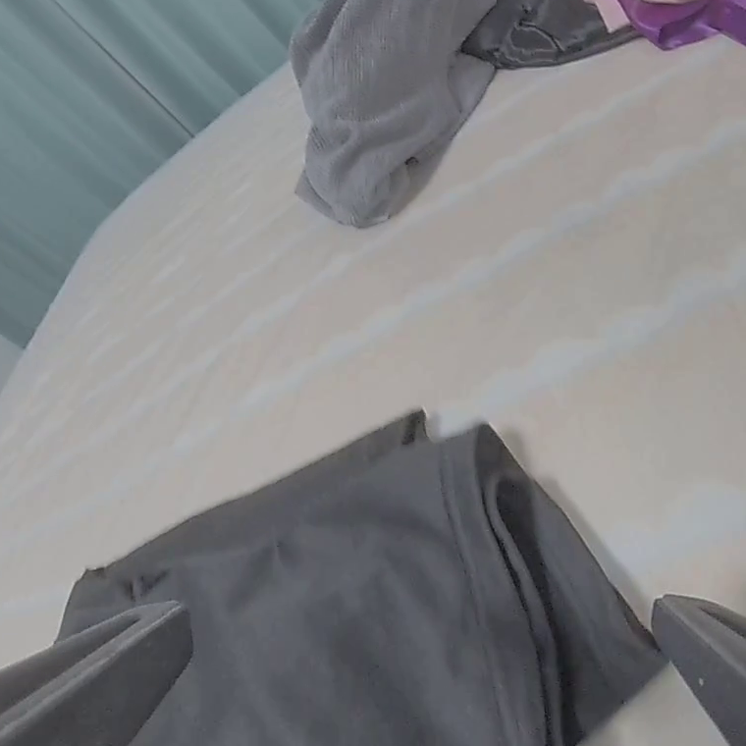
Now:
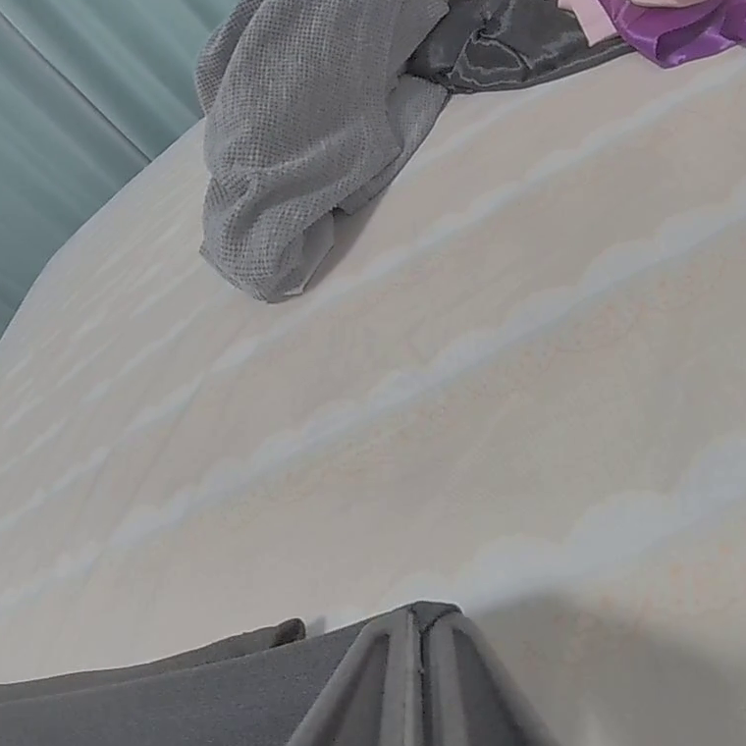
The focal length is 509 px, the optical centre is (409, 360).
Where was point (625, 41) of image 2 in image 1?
[636, 30]
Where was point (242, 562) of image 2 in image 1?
[362, 392]
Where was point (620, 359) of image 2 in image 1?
[625, 236]
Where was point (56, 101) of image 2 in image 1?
[101, 78]
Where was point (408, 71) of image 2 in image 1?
[464, 50]
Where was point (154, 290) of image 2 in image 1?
[238, 233]
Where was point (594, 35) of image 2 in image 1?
[612, 25]
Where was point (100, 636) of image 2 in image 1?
[231, 475]
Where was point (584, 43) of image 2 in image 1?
[604, 31]
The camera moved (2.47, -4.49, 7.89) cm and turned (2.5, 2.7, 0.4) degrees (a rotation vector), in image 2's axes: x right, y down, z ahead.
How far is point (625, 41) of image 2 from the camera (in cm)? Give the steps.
In image 1: (636, 30)
Lens distortion: too large to triangulate
Depth by eye ≈ 23.2 cm
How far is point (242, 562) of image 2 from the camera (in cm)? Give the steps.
In image 1: (362, 392)
Lens distortion: too large to triangulate
Depth by eye ≈ 16.9 cm
